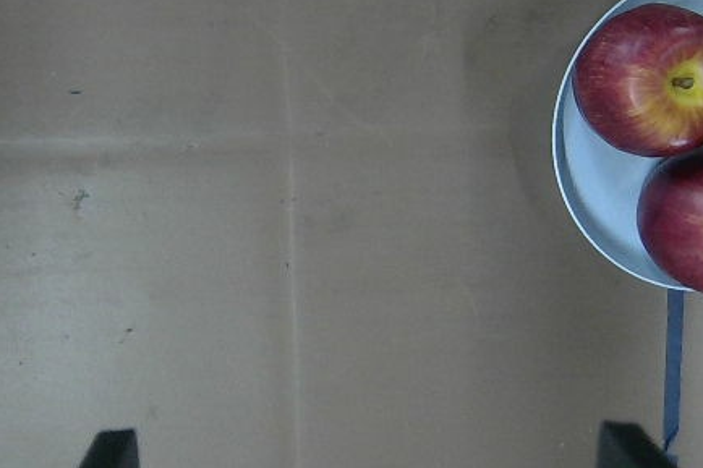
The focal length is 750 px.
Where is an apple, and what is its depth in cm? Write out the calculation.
Location: (658, 67)
Opposite edges: (618, 148), (689, 10)
Size in the image = sqrt((689 - 618)^2 + (148 - 10)^2) = 155 px
True size ≈ 7.6 cm
Depth = focal length * true size / size in the image = 750 * 7.6 / 155 = 36.8 cm
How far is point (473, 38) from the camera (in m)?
0.43
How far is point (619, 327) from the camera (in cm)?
45.3
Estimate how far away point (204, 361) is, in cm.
44.5
